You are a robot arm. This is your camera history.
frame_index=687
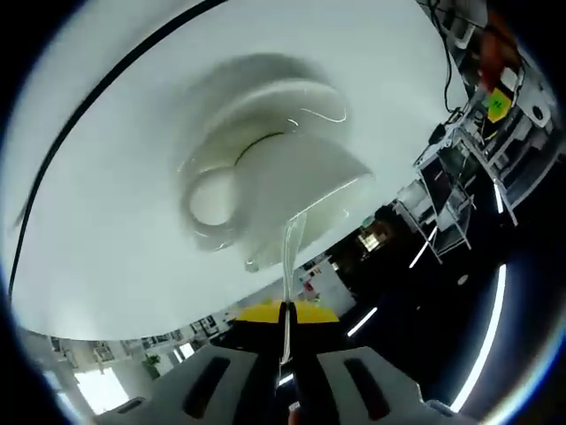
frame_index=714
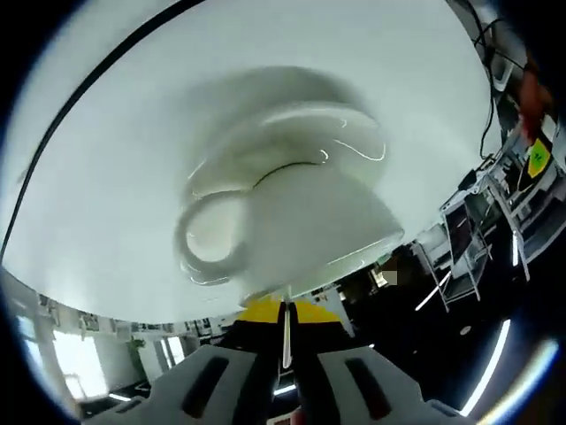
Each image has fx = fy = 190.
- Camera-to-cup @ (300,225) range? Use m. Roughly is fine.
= 0.07
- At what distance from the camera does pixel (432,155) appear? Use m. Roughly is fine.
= 0.19
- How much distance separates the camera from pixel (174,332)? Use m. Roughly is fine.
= 3.80
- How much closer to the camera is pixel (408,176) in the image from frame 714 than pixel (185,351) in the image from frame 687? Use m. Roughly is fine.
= 3.30
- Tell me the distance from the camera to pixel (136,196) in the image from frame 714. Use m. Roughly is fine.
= 0.09
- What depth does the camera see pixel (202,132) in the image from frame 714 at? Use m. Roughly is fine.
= 0.08
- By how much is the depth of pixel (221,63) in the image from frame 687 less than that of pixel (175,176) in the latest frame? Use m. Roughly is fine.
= 0.03
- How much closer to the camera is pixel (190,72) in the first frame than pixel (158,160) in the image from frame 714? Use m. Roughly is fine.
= 0.02
